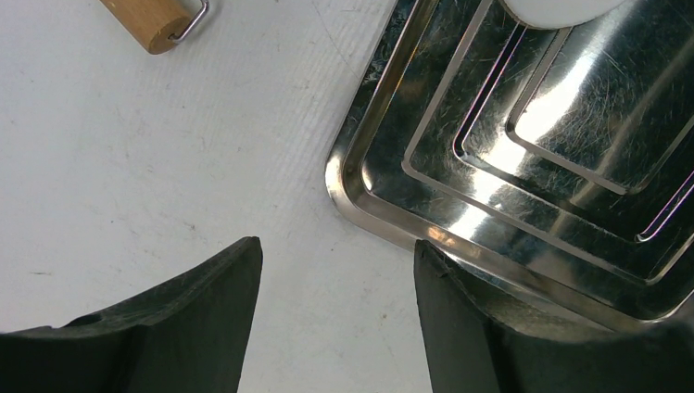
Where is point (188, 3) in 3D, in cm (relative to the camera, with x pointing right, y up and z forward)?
(-9.1, 11.1, 23.0)

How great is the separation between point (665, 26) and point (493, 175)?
113 millimetres

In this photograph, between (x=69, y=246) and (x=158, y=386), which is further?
(x=69, y=246)

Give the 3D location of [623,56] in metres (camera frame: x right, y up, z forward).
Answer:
(0.146, 0.074, 0.210)

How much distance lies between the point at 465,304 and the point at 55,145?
0.295 m

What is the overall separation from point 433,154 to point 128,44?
19.6cm

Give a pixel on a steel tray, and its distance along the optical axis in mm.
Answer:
(367, 196), 251 mm

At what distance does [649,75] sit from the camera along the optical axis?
21.1 cm

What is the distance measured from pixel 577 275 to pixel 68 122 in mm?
345

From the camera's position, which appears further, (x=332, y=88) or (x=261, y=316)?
(x=261, y=316)

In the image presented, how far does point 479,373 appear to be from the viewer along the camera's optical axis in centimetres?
7.2

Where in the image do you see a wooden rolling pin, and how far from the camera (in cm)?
(140, 6), 20.7 cm

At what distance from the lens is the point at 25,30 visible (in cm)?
24.8

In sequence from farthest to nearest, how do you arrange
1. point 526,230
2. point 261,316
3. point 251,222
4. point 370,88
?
point 261,316, point 251,222, point 526,230, point 370,88

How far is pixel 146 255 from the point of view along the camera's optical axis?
288 mm

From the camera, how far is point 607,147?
0.224 metres

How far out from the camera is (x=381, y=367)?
293 millimetres

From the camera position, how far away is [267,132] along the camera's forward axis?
24.9 cm

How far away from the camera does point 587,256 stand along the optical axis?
0.246 metres
